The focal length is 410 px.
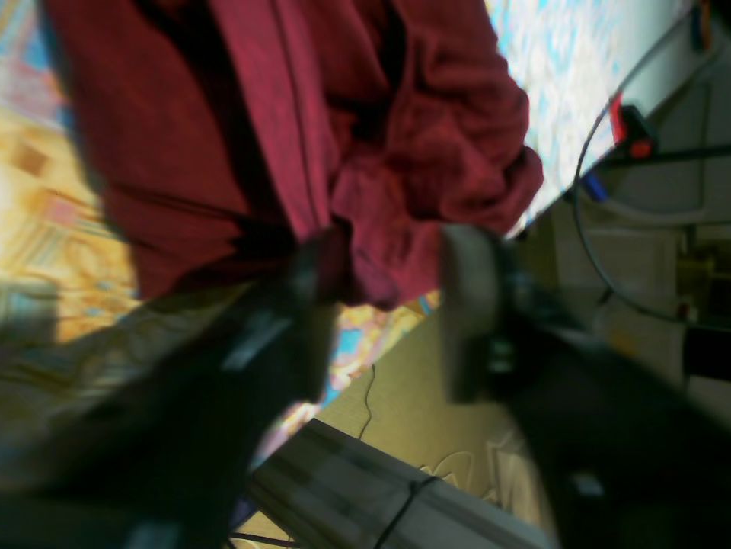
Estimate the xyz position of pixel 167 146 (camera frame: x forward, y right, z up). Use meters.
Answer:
(0.135, -0.061, 0.040)

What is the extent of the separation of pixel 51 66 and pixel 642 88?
681mm

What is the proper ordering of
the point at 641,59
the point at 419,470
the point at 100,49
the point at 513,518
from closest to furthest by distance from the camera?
the point at 100,49 → the point at 513,518 → the point at 419,470 → the point at 641,59

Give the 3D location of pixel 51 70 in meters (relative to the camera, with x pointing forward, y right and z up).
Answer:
(0.131, -0.092, 0.060)

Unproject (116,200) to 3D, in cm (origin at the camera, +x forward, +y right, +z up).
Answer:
(14.1, -7.9, 2.4)

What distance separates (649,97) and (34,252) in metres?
0.740

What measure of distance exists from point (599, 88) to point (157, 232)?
49.4 cm

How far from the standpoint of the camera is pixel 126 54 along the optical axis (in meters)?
0.128

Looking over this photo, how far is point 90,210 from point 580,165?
0.444 metres

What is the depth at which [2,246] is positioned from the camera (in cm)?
12.6

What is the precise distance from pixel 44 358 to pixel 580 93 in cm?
48.0

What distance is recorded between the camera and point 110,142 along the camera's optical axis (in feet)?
0.443

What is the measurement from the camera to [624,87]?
50.3cm

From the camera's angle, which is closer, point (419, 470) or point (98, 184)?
point (98, 184)

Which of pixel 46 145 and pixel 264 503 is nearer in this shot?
pixel 46 145

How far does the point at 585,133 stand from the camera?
1.423 feet

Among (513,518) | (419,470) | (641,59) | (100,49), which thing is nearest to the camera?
(100,49)

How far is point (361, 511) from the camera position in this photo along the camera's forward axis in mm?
243

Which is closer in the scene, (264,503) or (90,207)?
(90,207)

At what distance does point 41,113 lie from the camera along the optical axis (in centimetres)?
13.0

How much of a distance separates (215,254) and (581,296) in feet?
8.010

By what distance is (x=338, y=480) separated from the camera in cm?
26.9

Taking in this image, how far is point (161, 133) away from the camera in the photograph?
133 millimetres
